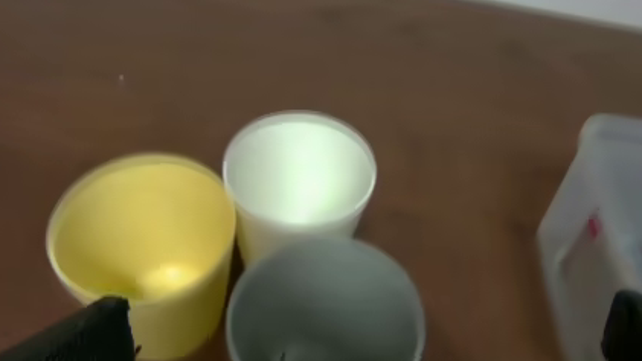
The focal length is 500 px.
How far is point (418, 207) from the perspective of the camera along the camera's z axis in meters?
0.351

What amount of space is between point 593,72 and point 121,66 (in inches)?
18.23

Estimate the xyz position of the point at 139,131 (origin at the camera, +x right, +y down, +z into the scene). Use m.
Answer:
(-0.132, -0.036, 0.372)

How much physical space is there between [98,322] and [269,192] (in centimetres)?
21.2

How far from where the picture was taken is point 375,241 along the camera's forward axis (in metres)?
0.329

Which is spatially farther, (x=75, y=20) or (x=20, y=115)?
(x=75, y=20)

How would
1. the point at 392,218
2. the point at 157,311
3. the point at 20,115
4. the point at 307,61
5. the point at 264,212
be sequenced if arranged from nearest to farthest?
1. the point at 157,311
2. the point at 264,212
3. the point at 392,218
4. the point at 20,115
5. the point at 307,61

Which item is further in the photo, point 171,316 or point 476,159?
point 476,159

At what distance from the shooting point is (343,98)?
0.423 m

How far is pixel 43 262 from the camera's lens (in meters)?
0.296

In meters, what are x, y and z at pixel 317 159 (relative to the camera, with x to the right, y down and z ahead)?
(-0.001, -0.013, 0.287)

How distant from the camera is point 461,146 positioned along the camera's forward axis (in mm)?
397

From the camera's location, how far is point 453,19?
1.760 ft

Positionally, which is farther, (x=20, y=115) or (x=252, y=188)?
(x=20, y=115)

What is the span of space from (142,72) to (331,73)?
16.0cm

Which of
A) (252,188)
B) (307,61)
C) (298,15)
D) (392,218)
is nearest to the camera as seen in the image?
(252,188)

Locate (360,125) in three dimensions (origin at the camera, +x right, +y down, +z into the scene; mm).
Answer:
(33, -45, 401)

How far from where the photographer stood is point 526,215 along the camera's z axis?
356 millimetres

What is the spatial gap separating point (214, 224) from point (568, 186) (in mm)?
212

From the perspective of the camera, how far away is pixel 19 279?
288 millimetres

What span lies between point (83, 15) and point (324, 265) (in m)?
0.371

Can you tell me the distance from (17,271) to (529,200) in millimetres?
337

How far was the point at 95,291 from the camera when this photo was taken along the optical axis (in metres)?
0.250
